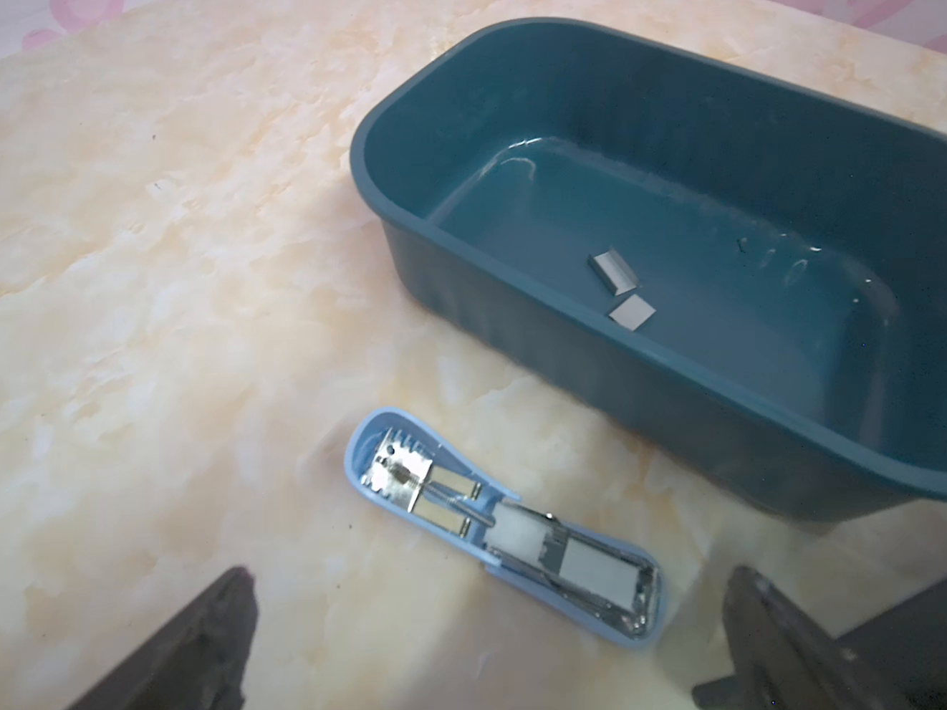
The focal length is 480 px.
Looking down from my wrist, is the dark teal tub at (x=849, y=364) off to my left?
Answer:
Nope.
What's the distance to the dark teal tub from the camera position in m? Answer in a sentence.
Answer:
The picture puts the dark teal tub at a depth of 0.211 m.
